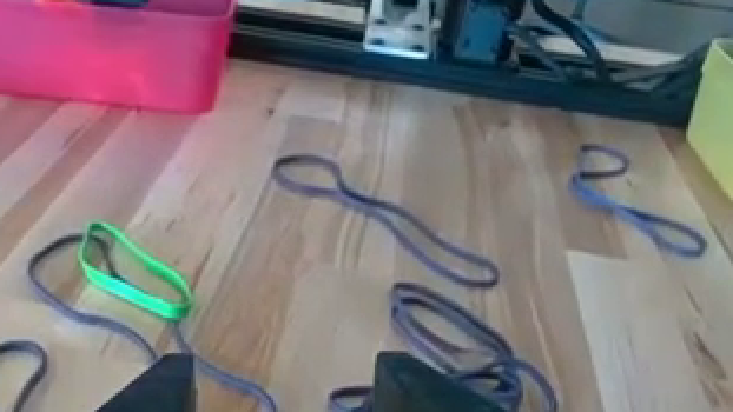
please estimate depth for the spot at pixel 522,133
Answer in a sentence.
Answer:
The spot at pixel 522,133 lies at roughly 55.1 centimetres from the camera.
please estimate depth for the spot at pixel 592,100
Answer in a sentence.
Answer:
The spot at pixel 592,100 lies at roughly 60.1 centimetres from the camera.
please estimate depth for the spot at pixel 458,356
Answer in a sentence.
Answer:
The spot at pixel 458,356 lies at roughly 33.1 centimetres from the camera.
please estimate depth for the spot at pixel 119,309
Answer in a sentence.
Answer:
The spot at pixel 119,309 lies at roughly 31.4 centimetres from the camera.
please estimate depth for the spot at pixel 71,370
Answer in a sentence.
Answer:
The spot at pixel 71,370 lies at roughly 27.8 centimetres from the camera.
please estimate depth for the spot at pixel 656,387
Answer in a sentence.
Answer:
The spot at pixel 656,387 lies at roughly 33.8 centimetres from the camera.
